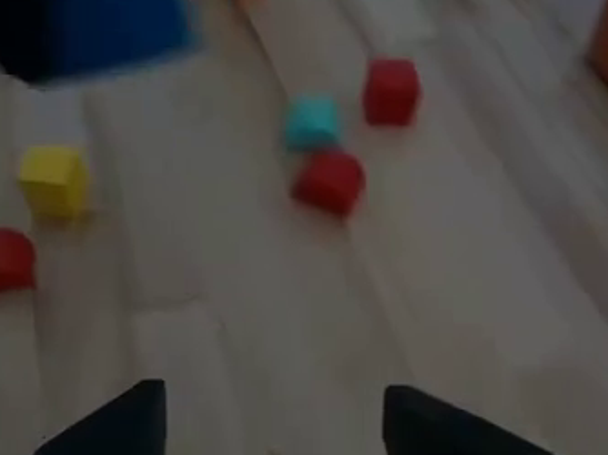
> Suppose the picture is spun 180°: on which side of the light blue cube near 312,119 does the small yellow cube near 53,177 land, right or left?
Right
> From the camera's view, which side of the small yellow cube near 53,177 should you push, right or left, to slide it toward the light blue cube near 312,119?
Left
